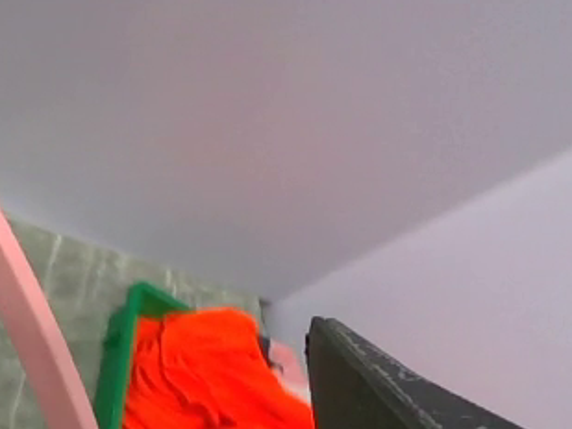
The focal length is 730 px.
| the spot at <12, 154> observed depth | 69 centimeters |
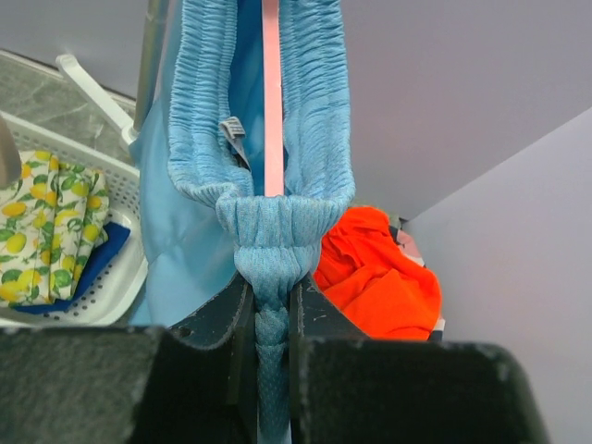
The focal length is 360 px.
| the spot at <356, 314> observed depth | 49 centimeters |
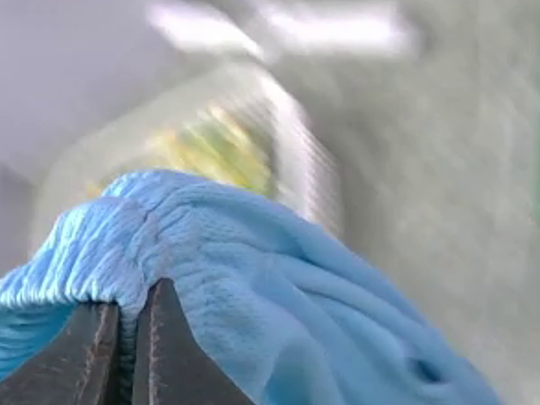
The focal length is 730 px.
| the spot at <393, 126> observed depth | 62 centimeters |
